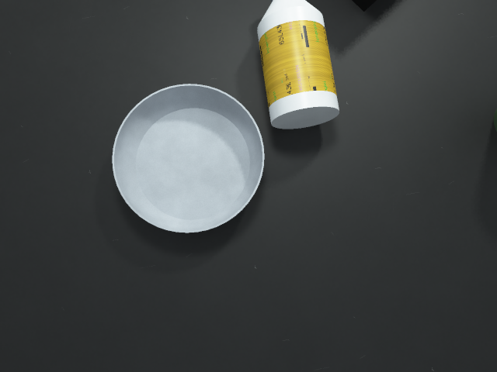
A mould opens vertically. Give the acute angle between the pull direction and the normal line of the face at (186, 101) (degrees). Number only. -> 58
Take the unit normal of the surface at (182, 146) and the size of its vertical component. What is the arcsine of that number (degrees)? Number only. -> 90
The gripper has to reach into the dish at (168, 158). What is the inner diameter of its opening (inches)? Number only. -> 5.5
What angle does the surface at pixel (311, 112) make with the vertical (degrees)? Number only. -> 0
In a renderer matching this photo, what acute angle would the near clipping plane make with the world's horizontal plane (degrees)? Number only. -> 8
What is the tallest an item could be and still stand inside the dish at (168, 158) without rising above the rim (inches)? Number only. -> 1.2
